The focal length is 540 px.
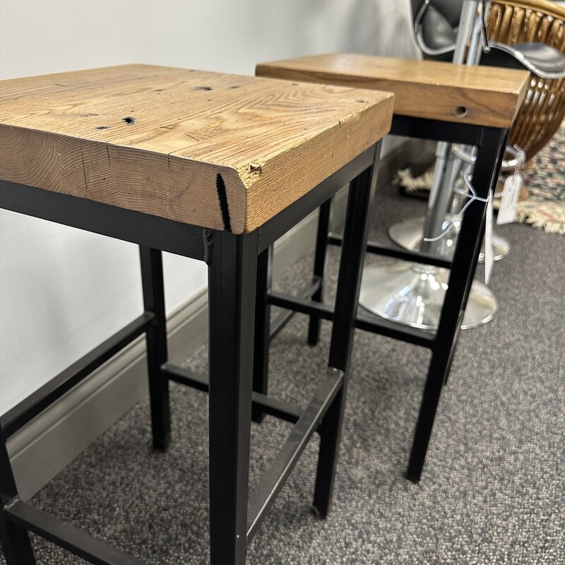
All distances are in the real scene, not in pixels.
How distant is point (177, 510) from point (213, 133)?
2.16 feet

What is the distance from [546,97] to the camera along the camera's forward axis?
1863 mm

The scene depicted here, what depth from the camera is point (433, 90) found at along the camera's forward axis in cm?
73

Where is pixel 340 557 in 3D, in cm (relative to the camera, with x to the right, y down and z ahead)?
(9, 41, 80)

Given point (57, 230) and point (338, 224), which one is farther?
point (338, 224)

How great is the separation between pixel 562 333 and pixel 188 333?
96 cm

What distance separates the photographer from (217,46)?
110 centimetres

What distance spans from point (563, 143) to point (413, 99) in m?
2.81

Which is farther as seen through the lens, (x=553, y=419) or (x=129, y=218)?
(x=553, y=419)

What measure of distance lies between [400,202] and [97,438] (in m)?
1.59

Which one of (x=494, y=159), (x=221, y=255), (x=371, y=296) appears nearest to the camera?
(x=221, y=255)

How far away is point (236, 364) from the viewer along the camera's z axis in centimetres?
42

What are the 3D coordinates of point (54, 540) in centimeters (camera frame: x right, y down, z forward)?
(-25, 29, 60)

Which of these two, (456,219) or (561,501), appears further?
(456,219)

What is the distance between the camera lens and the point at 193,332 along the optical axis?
1.23 metres

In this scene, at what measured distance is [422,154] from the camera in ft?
8.75

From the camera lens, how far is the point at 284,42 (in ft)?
4.47

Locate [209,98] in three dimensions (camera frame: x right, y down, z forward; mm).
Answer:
(-73, -184, 541)

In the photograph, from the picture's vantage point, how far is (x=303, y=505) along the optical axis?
877 mm

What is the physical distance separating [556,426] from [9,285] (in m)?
1.04

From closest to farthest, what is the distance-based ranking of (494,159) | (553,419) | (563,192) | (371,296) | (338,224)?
(494,159) → (553,419) → (371,296) → (338,224) → (563,192)

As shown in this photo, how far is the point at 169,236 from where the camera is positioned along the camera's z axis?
0.39 m

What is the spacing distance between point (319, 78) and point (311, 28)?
0.80 meters
